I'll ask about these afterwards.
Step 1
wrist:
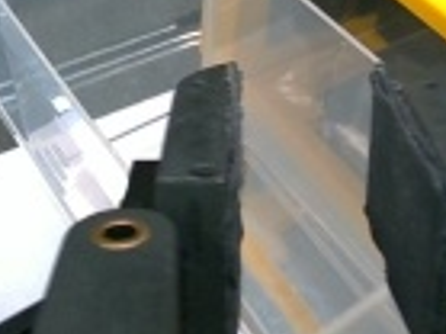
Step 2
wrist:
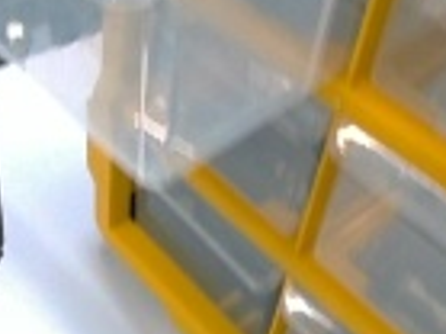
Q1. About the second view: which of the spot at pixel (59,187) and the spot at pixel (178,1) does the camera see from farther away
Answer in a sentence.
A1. Comparing how far the spot at pixel (59,187) and the spot at pixel (178,1) are from the camera, the farther is the spot at pixel (59,187).

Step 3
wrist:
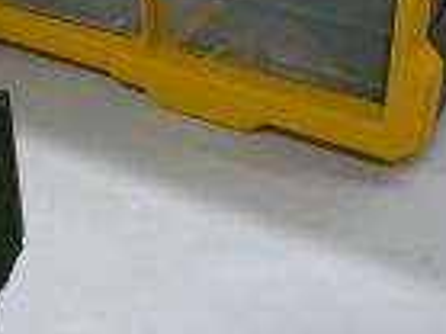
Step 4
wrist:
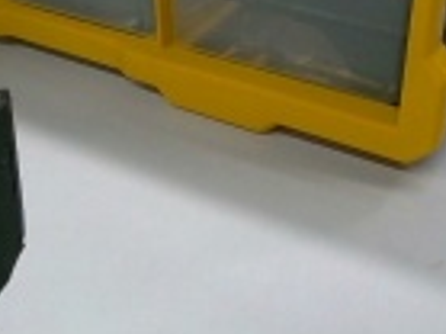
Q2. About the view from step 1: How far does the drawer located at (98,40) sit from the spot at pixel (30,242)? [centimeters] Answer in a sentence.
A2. The spot at pixel (30,242) and the drawer located at (98,40) sit about 29 cm from each other.

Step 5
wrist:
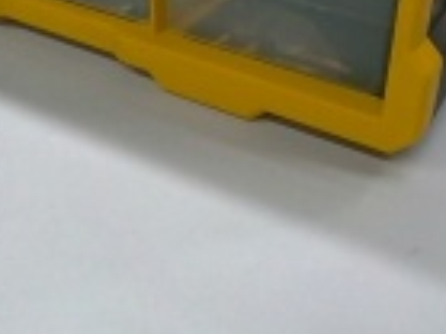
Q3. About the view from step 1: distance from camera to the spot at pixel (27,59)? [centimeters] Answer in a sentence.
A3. Seen from the camera, the spot at pixel (27,59) lies at a depth of 16 cm.

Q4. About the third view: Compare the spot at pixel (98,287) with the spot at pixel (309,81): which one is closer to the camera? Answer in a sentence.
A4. Between the spot at pixel (98,287) and the spot at pixel (309,81), the lens is nearest to the spot at pixel (98,287).

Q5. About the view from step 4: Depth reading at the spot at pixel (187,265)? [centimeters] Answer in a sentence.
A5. The z-distance from the camera to the spot at pixel (187,265) is 25 cm.

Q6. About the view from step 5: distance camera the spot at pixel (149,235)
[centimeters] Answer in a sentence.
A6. The camera sees the spot at pixel (149,235) at a depth of 26 cm.

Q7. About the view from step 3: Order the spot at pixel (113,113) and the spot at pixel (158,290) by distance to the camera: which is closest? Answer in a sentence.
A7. Looking at the spot at pixel (113,113) and the spot at pixel (158,290), what sits nearer the lens is the spot at pixel (158,290).

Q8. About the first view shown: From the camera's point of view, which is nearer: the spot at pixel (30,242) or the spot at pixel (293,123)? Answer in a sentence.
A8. Measured from the camera, the closer of the spot at pixel (30,242) and the spot at pixel (293,123) is the spot at pixel (293,123).

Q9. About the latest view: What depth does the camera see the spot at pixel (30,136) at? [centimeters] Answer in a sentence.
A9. Looking through the camera, the spot at pixel (30,136) is about 31 cm away.

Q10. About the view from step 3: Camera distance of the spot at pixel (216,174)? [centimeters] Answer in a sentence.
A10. Looking through the camera, the spot at pixel (216,174) is about 29 cm away.

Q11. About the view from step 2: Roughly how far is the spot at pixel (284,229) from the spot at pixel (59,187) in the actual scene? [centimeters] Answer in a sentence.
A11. A string stretched from the spot at pixel (284,229) to the spot at pixel (59,187) would measure 21 cm.

